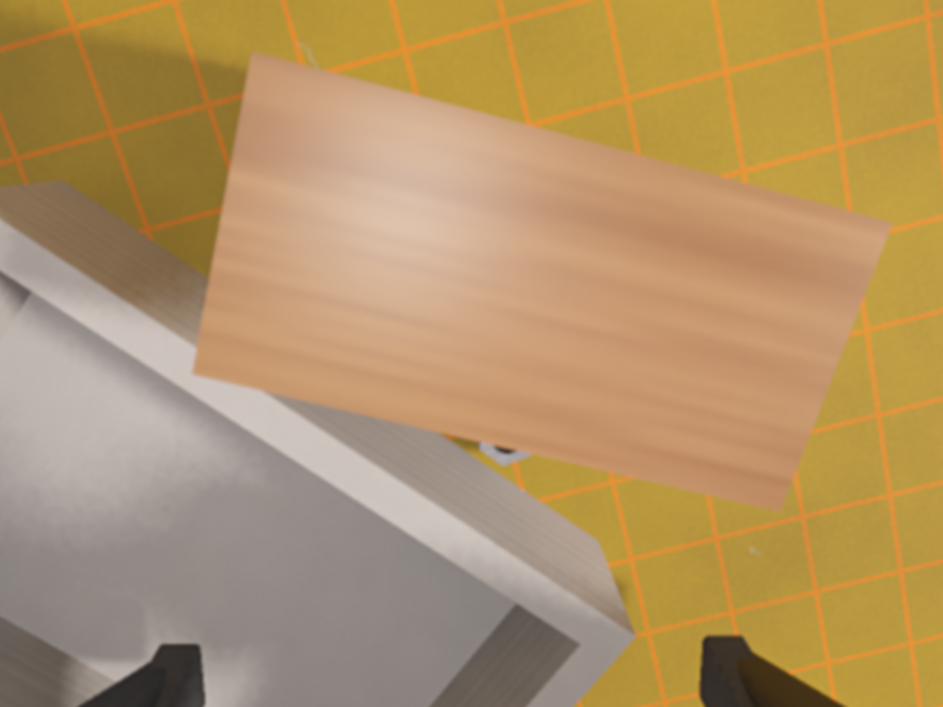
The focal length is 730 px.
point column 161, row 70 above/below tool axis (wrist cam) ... 10.7cm up
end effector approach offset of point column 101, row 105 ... 1.1cm
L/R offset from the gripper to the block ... 0.8cm to the right
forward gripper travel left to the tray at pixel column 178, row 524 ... 0.9cm
